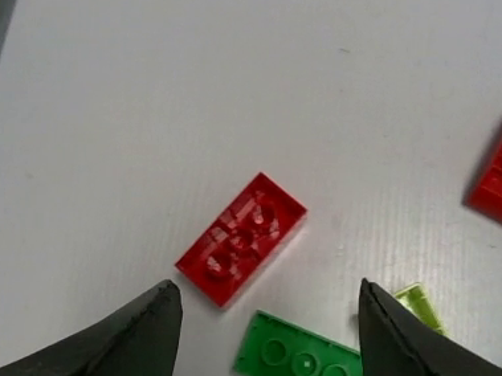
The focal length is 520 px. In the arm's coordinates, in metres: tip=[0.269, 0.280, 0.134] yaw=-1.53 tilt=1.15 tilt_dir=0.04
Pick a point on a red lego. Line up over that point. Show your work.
Red lego: at (256, 223)
Spot straight below the gripper: (275, 329)
Gap right in the image: about -0.010 m
Gap up in the image: about 0.050 m
Image right, in the arm's axes = (cos(yaw), sin(yaw)) = (cos(-1.53), sin(-1.53)) = (0.041, -0.999)
Image up, in the arm's axes = (-sin(yaw), cos(yaw)) = (0.999, 0.041)
Move = gap right * image right + gap up * image up = -0.010 * (0.041, -0.999) + 0.050 * (0.999, 0.041) = (0.050, 0.012) m
New position = tip + move = (0.269, 0.280) + (0.050, 0.012) = (0.319, 0.292) m
Distance to move = sqrt(0.050^2 + 0.012^2) = 0.051 m
Already lined up (within 0.02 m)? 0.051 >= 0.02, so no
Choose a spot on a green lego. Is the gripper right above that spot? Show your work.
Green lego: at (309, 367)
Spot straight below the gripper: (275, 329)
Gap right in the image: about 0.017 m
Gap up in the image: about -0.019 m
Image right, in the arm's axes = (cos(yaw), sin(yaw)) = (cos(-1.53), sin(-1.53)) = (0.041, -0.999)
Image up, in the arm's axes = (-sin(yaw), cos(yaw)) = (0.999, 0.041)
Move = gap right * image right + gap up * image up = 0.017 * (0.041, -0.999) + (-0.019) * (0.999, 0.041) = (-0.018, -0.018) m
New position = tip + move = (0.269, 0.280) + (-0.018, -0.018) = (0.251, 0.262) m
Distance to move = sqrt((-0.018)^2 + (-0.018)^2) = 0.025 m
Lined up (within 0.02 m)? 0.025 >= 0.02, so no
